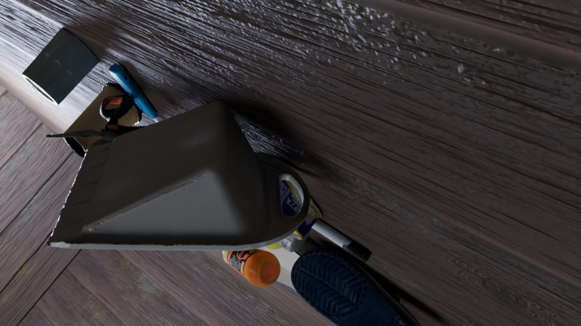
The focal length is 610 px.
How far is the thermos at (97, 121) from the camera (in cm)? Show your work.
Opposite edges: (66, 142), (125, 93)
True span across the line of sight: about 13.9 cm
Span in the image = sqrt((125 - 66)^2 + (142 - 93)^2) = 77 px
Distance from the camera = focal length * true span / span in the image = 610 * 13.9 / 77 = 110.1 cm
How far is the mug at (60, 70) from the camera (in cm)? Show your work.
Opposite edges: (82, 41), (38, 91)
True span across the line of sight: about 11.4 cm
Span in the image = sqrt((82 - 38)^2 + (91 - 41)^2) = 67 px
Distance from the camera = focal length * true span / span in the image = 610 * 11.4 / 67 = 103.8 cm
